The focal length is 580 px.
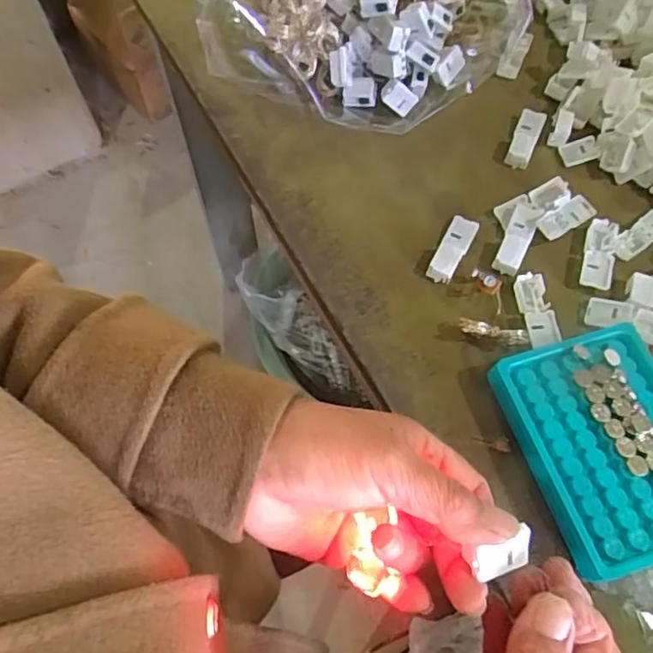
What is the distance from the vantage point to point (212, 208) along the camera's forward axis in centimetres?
96.0

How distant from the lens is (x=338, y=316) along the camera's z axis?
0.393 meters

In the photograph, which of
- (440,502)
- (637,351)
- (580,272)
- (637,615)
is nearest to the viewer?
(440,502)

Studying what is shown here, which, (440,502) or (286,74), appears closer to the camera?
(440,502)

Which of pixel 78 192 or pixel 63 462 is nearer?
pixel 63 462

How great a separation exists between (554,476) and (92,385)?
25.0cm

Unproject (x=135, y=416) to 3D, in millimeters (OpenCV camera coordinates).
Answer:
(-78, 37, 237)

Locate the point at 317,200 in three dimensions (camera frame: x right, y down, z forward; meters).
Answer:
(-0.007, -0.094, 0.430)

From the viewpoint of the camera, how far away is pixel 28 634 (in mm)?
182

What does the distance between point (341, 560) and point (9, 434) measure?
0.152 meters

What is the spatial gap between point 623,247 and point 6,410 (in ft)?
1.287

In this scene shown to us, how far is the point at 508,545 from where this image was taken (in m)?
0.236

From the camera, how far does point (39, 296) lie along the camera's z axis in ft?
0.846

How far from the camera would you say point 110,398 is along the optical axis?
9.37 inches

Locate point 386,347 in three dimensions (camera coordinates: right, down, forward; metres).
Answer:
(0.039, 0.014, 0.382)

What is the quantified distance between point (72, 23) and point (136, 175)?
0.365m

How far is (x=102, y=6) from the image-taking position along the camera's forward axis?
1.233 metres

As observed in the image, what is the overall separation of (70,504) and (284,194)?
0.287 metres

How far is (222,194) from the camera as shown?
2.981 ft

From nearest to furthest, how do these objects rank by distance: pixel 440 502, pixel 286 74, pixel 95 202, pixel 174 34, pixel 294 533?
pixel 440 502
pixel 294 533
pixel 286 74
pixel 174 34
pixel 95 202

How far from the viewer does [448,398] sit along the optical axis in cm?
36.7

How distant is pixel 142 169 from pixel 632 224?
1.144 metres

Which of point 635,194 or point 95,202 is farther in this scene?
point 95,202
